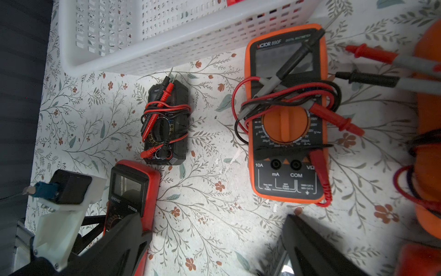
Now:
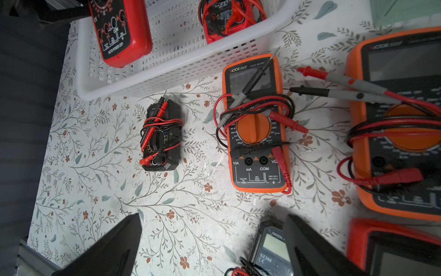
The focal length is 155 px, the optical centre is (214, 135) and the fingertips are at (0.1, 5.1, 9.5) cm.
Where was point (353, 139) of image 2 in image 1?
[420, 146]
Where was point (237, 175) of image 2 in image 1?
[260, 180]
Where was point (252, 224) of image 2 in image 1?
[271, 233]
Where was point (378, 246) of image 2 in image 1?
out of view
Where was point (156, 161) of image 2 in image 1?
[160, 155]
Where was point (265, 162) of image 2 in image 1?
[298, 167]
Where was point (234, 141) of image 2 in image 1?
[258, 138]
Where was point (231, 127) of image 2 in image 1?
[256, 120]
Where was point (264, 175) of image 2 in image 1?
[295, 183]
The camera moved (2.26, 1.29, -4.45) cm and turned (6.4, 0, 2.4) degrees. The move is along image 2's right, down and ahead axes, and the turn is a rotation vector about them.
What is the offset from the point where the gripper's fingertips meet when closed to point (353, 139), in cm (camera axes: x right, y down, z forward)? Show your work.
Same point in image 1: (420, 146)
Lens distortion: small
Corrected for the turn = (420, 146) rotated by (-6.4, 0, -2.4) degrees = (423, 155)
Disparity in x = 423 - 353 = 70 px
Pixels from centre = 423 - 214 = 209 px
Depth = (focal length · move right - pixels from centre · move ahead) / disparity = (155 · 2.26 - 209 · (-4.45)) / 70 = (350.3 - (-930.05)) / 70 = 1280.35 / 70 = 18.3 cm
Right of the camera ≈ 16.6 cm
Down from the camera ≈ 0.4 cm
From the fingertips = (right, down, depth) - fingertips = (16.6, 0.4, 18.3) - (0.1, 5.1, 9.5) = (16.5, -4.7, 8.8) cm
Between the fingers? no
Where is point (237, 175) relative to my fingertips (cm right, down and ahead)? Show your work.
Same point in image 1: (260, 180)
Lens distortion: small
Corrected for the turn = (260, 180) rotated by (-6.4, 0, -2.4) degrees = (264, 197)
Disparity in x = 264 - 237 = 27 px
Pixels from centre = 264 - 214 = 50 px
Depth = (focal length · move right - pixels from centre · move ahead) / disparity = (155 · 2.26 - 50 · (-4.45)) / 27 = (350.3 - (-222.5)) / 27 = 572.8 / 27 = 21.2 cm
Right of the camera ≈ 3.2 cm
Down from the camera ≈ 5.1 cm
From the fingertips = (right, down, depth) - fingertips = (3.2, 5.1, 21.2) - (0.1, 5.1, 9.5) = (3.1, 0.0, 11.7) cm
Between the fingers? no
